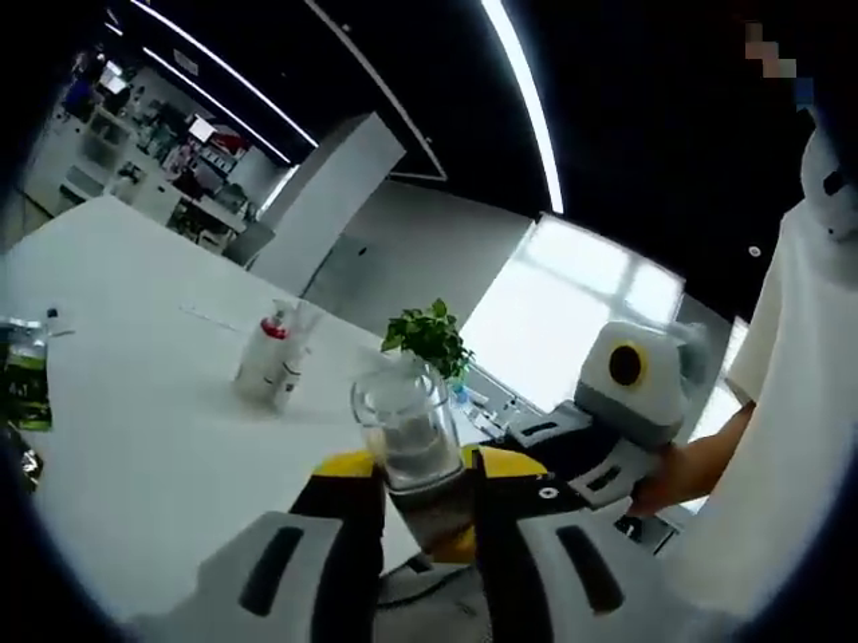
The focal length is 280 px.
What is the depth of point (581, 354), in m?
2.211
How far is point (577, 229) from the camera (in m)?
2.584
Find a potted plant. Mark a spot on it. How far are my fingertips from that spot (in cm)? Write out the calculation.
Where the fingertips would meet: at (427, 430), depth ≈ 12.4 cm
Potted plant: at (426, 334), depth ≈ 108.4 cm
Ahead = object depth - fingertip depth = 108.4 - 12.4 = 96.0 cm
Right of the fingertips ≈ -2.2 cm
Down from the fingertips ≈ -0.2 cm
Straight-line distance = √(ahead² + right² + down²) = √(96.0² + (-2.2)² + (-0.2)²) = 96.0 cm
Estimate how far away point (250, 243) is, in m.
1.781
